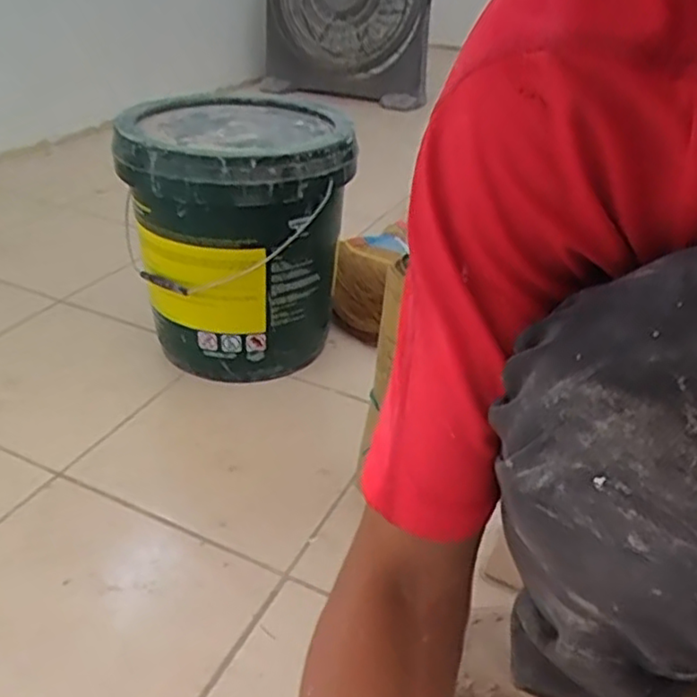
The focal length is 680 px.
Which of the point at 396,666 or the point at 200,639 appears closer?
the point at 396,666

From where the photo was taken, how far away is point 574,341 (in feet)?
0.715

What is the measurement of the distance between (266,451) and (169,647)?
10.60 inches

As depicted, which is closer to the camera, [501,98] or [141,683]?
[501,98]

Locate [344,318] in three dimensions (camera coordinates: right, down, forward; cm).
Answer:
(-0.6, -4.7, 106.3)

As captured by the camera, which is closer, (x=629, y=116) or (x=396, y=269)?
(x=629, y=116)

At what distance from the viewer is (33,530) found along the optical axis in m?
0.718

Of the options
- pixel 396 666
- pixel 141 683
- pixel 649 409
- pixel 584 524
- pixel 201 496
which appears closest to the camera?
pixel 649 409

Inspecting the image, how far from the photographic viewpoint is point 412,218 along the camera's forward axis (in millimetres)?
301

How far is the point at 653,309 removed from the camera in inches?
8.18

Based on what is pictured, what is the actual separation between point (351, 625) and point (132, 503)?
0.484 meters

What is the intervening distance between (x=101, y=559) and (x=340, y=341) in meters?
0.481

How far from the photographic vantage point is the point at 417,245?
0.979 feet

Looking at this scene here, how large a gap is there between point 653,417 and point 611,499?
0.096ft

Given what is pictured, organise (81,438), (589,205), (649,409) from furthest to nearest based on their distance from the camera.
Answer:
(81,438) → (589,205) → (649,409)

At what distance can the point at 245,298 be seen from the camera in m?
0.876

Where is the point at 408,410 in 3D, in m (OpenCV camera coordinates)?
(0.028, 0.029, 0.319)

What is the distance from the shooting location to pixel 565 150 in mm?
244

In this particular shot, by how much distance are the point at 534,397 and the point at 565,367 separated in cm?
1.8

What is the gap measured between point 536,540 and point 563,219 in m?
0.120

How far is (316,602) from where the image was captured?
0.666 metres

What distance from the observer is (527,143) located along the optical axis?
252 mm

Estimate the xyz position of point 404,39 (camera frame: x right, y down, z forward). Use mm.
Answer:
(187, -1029, 2271)
